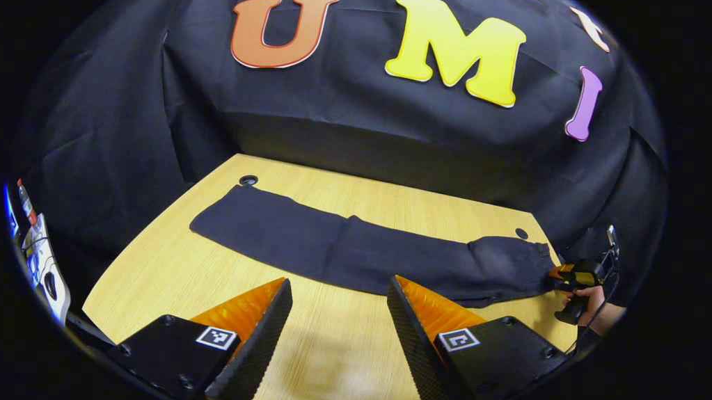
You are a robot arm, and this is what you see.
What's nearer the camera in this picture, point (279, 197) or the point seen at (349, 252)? point seen at (349, 252)
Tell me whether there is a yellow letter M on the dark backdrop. Yes, a yellow letter M is on the dark backdrop.
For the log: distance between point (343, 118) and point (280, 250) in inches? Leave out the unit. 14.8
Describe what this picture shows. A long piece of folded dark fabric lies on a pale wooden table in front of a black cloth backdrop with colorful letters, with gripper jaws in the foreground and a hand holding a black and orange device at the right.
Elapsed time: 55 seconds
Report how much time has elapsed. The elapsed time is 55 seconds.
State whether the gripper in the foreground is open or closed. The gripper is open.
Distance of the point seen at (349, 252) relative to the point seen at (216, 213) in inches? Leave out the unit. 11.8
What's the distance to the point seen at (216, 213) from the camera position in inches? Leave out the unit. 16.4
